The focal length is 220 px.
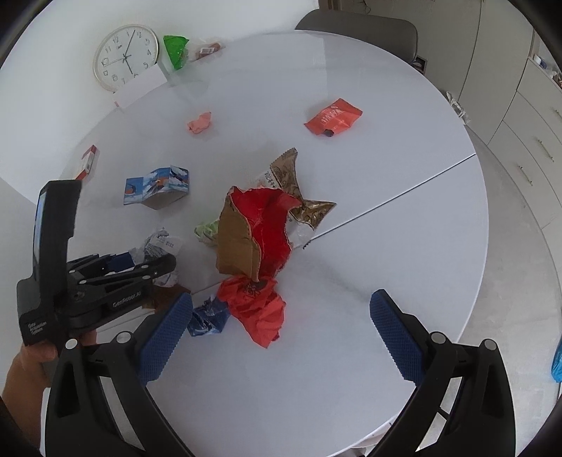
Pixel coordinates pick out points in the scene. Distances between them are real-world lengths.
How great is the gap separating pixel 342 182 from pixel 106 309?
10.34 inches

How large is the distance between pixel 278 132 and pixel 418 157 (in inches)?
8.15

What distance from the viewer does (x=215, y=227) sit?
226 mm

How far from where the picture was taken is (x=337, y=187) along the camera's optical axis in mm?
246

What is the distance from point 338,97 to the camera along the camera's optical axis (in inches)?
12.40

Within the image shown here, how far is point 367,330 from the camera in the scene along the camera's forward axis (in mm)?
181

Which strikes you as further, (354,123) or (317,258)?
(354,123)

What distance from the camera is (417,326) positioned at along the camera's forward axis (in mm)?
71

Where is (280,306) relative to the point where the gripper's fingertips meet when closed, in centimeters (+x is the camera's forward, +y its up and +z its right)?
(5.1, -2.8, -0.1)

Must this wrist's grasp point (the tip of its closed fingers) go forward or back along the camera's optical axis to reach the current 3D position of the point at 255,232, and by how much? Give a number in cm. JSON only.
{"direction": "forward", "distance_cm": 4.3}

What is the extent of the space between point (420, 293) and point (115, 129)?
813 millimetres

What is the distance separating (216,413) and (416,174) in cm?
37.3

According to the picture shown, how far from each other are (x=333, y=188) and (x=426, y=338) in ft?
0.674

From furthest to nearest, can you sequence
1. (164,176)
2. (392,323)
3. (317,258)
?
(164,176), (317,258), (392,323)

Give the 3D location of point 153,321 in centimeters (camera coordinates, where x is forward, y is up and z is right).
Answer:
(7.5, -3.8, -5.4)

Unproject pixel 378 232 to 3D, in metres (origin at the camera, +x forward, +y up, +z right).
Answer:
(0.216, -0.001, 0.105)

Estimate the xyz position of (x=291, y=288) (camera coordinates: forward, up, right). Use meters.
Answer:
(0.211, -0.057, 0.010)

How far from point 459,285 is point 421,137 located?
21.8cm

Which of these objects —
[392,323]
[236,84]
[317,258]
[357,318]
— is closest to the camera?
[392,323]

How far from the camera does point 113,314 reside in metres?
0.109

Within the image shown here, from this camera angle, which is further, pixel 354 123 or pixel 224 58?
pixel 224 58

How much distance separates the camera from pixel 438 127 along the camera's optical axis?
259 mm

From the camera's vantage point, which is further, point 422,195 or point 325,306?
point 422,195

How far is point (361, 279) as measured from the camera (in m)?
0.202

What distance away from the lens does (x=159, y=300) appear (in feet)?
0.692

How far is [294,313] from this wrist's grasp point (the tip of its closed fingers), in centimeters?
8.5

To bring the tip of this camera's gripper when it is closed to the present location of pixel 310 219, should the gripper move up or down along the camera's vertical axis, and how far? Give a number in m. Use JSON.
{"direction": "up", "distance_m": 0.047}
